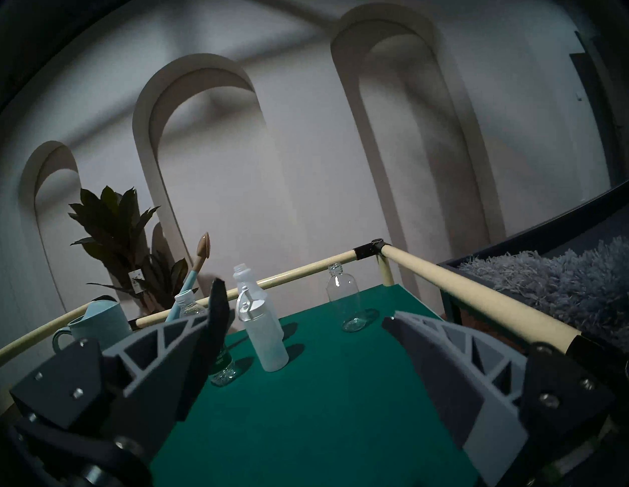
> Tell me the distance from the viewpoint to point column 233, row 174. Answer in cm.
~158.7 cm
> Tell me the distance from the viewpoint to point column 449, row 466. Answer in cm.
~17.5 cm
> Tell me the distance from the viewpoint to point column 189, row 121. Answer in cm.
~153.9 cm
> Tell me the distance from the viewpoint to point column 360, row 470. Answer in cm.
~20.5 cm
